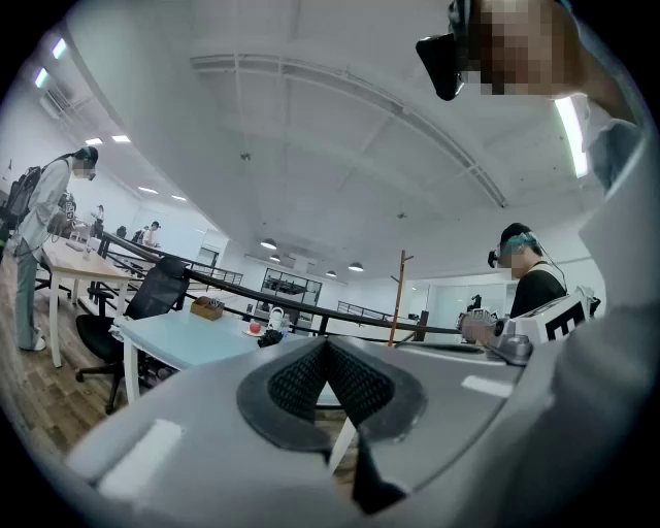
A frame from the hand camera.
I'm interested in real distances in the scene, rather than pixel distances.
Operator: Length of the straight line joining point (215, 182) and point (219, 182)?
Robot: 13.0 centimeters.
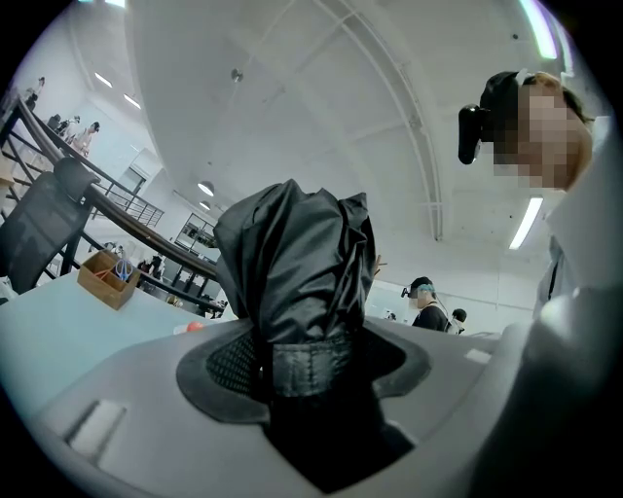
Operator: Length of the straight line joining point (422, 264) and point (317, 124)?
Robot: 440.5 centimeters.
